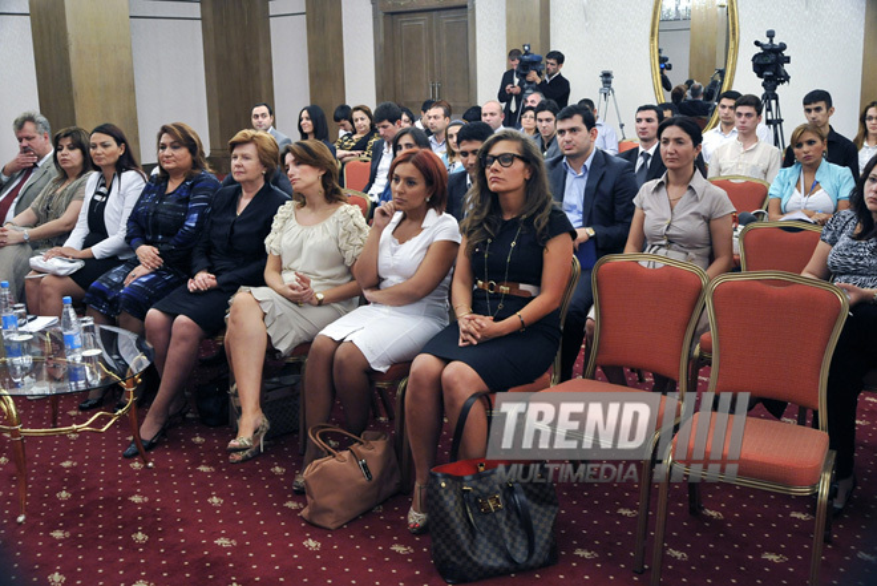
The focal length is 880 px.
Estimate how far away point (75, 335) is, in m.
3.512
